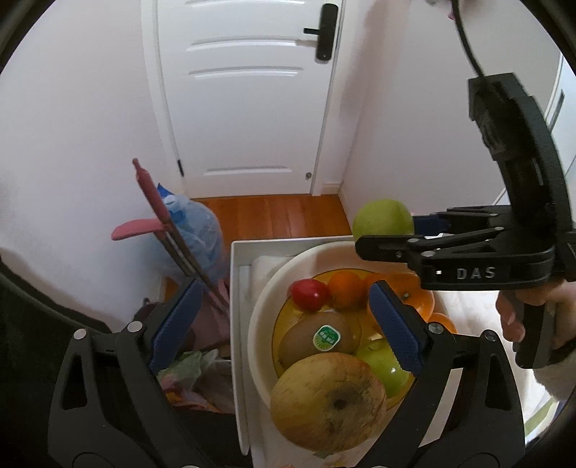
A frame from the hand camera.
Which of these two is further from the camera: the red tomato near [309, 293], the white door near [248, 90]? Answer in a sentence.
In terms of distance to the camera, between the red tomato near [309, 293] and the white door near [248, 90] the larger belongs to the white door.
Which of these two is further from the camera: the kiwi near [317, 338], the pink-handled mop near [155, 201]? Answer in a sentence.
In terms of distance to the camera, between the kiwi near [317, 338] and the pink-handled mop near [155, 201] the larger belongs to the pink-handled mop.
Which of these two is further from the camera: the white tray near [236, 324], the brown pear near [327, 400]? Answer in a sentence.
In terms of distance to the camera, between the white tray near [236, 324] and the brown pear near [327, 400] the larger belongs to the white tray.
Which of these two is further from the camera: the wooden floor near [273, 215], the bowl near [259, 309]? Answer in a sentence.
In terms of distance to the camera, between the wooden floor near [273, 215] and the bowl near [259, 309] the larger belongs to the wooden floor.
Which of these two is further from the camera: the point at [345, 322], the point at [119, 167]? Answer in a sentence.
In terms of distance to the camera, between the point at [345, 322] and the point at [119, 167] the larger belongs to the point at [119, 167].
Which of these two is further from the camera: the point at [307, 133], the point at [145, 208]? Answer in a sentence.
In terms of distance to the camera, between the point at [307, 133] and the point at [145, 208] the larger belongs to the point at [307, 133].
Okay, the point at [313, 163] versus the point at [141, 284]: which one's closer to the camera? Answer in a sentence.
Looking at the point at [313, 163] and the point at [141, 284], the camera sits closer to the point at [141, 284].
